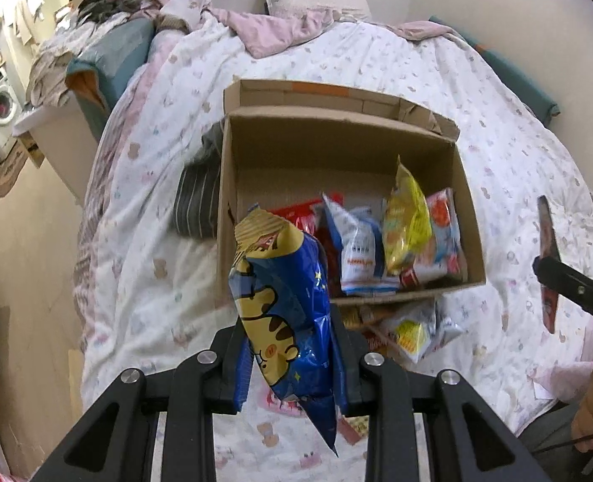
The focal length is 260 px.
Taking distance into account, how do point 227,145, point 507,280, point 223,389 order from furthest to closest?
point 507,280, point 227,145, point 223,389

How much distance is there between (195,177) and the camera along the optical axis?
306 mm

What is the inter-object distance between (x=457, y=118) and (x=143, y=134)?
0.698 meters

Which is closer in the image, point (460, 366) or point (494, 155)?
point (460, 366)

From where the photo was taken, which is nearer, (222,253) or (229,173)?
(222,253)

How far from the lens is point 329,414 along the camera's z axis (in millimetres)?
87

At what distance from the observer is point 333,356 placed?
8.7cm

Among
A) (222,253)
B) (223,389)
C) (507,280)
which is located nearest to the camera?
(223,389)

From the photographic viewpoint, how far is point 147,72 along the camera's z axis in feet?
1.146

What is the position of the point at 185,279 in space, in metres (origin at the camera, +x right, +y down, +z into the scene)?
(-0.134, 0.046, 0.292)

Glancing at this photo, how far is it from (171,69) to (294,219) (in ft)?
1.319

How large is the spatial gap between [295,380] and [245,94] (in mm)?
414

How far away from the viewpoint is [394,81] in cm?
56.3

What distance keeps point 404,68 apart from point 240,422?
3.009 ft

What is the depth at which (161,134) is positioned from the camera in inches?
14.14

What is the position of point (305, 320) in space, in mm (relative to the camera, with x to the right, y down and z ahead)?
(3, 29, 90)

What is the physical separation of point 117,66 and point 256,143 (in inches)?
13.98

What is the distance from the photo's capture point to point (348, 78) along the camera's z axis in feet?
1.776

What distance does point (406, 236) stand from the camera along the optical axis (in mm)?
214

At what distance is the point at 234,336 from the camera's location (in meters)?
0.089

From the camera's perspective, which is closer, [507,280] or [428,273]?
[428,273]

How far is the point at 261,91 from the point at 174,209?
237 millimetres

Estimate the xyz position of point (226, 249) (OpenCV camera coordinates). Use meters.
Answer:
(-0.061, 0.008, 0.221)
